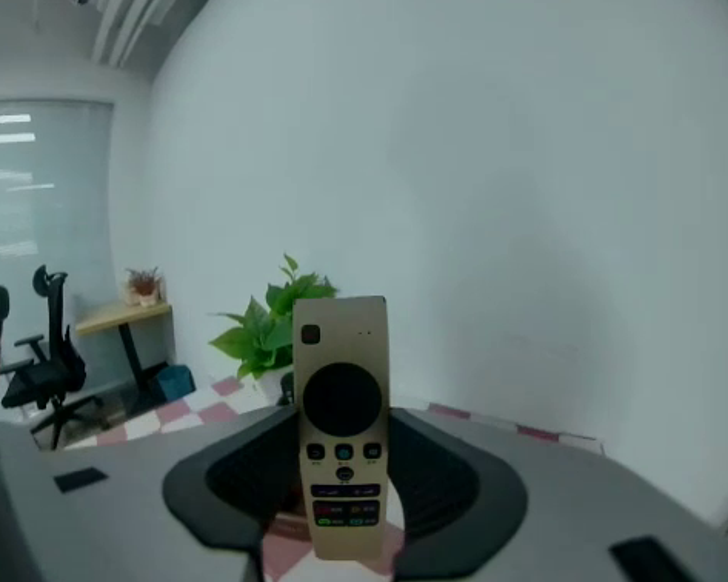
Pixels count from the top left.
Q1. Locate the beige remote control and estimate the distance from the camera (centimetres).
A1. <340, 368>, 10.5cm

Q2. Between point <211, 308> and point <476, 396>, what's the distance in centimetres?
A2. 97.5

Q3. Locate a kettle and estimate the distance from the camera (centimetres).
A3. kettle not visible

